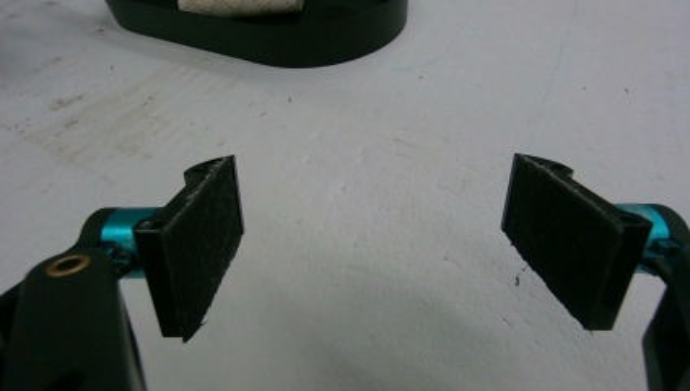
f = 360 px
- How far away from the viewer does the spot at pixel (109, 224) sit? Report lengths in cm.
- 8.0 centimetres
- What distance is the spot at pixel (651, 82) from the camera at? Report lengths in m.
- 0.211 metres
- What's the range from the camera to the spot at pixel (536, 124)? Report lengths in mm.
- 194 millimetres
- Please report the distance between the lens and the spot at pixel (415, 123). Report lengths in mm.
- 201 millimetres
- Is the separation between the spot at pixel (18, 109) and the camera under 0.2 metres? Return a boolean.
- false
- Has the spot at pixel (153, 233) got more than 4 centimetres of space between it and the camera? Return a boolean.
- true
